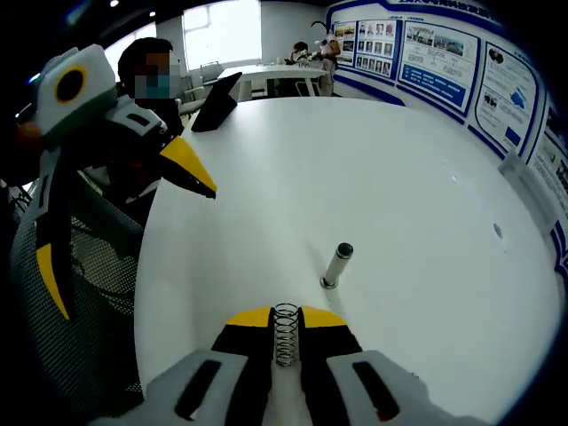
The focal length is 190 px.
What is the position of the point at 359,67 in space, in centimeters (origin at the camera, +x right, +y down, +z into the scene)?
(128.3, -269.3, 231.8)

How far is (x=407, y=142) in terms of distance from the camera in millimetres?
372

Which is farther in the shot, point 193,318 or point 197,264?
point 197,264

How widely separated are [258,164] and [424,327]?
307 millimetres

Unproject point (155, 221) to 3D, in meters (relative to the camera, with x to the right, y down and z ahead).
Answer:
(-0.179, 0.003, 0.210)

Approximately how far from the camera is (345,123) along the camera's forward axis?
40.9 centimetres

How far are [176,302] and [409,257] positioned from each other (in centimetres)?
25.0

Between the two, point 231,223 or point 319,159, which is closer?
point 231,223

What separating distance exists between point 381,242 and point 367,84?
11.242ft

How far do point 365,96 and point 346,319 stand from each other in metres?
3.567

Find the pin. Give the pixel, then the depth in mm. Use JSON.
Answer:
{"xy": [336, 264], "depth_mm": 126}

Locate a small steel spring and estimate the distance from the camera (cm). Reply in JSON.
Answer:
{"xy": [286, 334], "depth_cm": 13.6}

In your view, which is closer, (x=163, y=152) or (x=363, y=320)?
(x=163, y=152)

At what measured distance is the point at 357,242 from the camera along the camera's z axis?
0.628 ft

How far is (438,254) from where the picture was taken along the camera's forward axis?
6.94 inches

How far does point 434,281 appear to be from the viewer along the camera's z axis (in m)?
0.155

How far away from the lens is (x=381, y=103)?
2.061 feet

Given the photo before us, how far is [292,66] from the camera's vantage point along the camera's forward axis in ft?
6.593

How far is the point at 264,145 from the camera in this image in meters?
0.326
